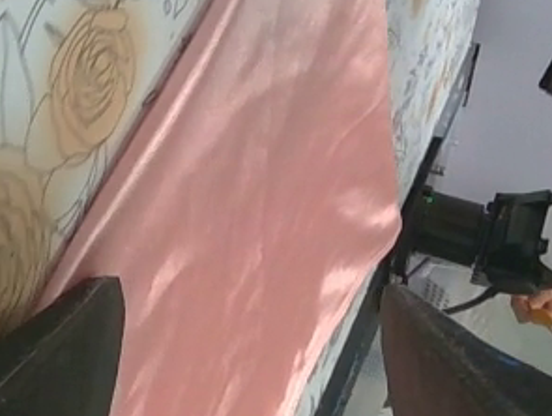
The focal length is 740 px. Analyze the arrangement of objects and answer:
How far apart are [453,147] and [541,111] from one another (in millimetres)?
121

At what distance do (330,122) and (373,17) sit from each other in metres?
0.043

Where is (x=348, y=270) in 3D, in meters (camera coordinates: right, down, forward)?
(0.037, 0.032, 0.377)

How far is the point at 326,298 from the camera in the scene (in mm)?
364

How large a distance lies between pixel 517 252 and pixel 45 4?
586 millimetres

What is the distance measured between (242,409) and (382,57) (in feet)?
0.494

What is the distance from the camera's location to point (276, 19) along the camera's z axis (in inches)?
8.15

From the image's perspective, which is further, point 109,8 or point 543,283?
point 543,283

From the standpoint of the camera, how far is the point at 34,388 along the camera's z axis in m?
0.095

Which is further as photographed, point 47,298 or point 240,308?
point 240,308

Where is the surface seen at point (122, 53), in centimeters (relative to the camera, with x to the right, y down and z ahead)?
(-2.9, -2.9, 13.7)

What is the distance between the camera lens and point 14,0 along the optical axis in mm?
104

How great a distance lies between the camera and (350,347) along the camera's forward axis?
561 millimetres

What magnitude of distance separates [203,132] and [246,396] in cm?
13.4

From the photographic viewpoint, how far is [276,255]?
0.880 ft

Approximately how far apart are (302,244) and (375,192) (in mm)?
74

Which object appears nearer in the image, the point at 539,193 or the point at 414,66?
the point at 414,66

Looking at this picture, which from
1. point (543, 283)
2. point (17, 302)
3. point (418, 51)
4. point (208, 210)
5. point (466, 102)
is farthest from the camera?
point (466, 102)

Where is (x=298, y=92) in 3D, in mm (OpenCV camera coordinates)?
(7, -38, 241)

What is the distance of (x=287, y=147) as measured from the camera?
0.246 m

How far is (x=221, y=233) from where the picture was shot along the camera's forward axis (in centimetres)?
21.1

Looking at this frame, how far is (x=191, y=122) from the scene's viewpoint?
0.172 meters

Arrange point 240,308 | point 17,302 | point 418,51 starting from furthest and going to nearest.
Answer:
point 418,51 → point 240,308 → point 17,302
